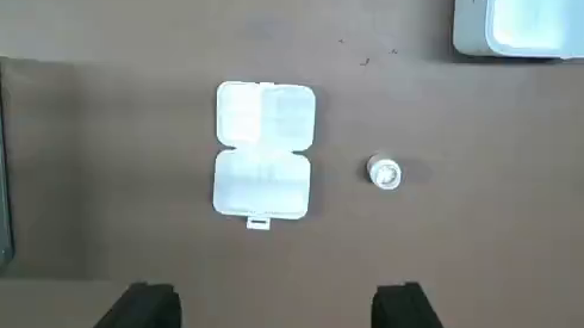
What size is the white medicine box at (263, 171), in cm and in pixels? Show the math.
Actual span ≈ 16.4 cm
Endpoints: (261, 228), (267, 82)
Apparent span = √((267 − 261)² + (228 − 82)²) = 146 px
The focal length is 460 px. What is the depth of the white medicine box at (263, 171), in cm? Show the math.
Depth = focal length × actual span / apparent span = 460 × 16.4 / 146 = 51.7 cm
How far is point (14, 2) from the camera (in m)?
0.514
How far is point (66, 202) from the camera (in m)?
0.557
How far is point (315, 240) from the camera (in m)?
0.565
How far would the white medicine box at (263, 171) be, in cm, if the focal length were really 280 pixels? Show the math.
Depth = focal length × actual span / apparent span = 280 × 16.4 / 146 = 31.5 cm
